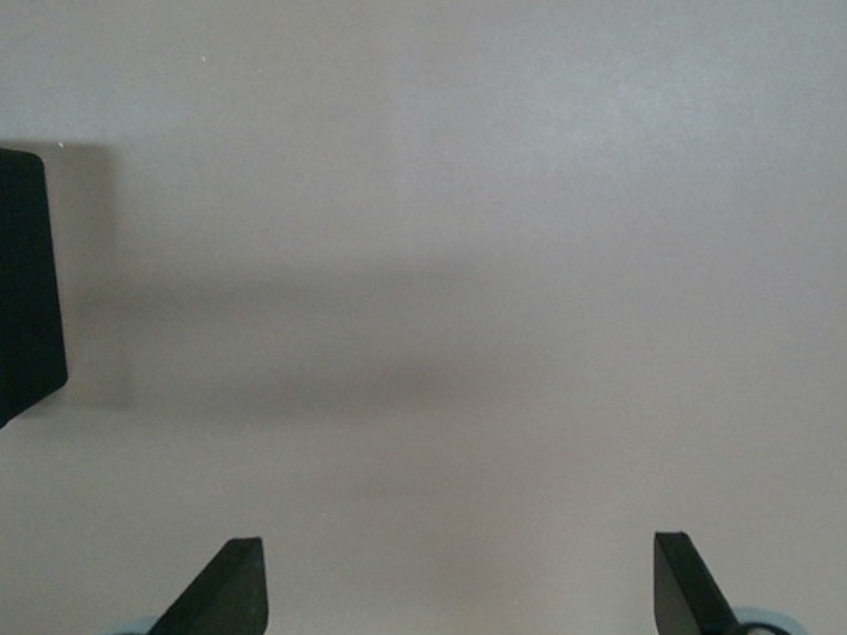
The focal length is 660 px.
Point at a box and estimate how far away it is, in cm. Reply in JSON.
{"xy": [7, 285], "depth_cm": 53.9}
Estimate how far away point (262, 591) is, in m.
0.151
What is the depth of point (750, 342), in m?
0.619
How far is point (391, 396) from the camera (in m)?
0.639
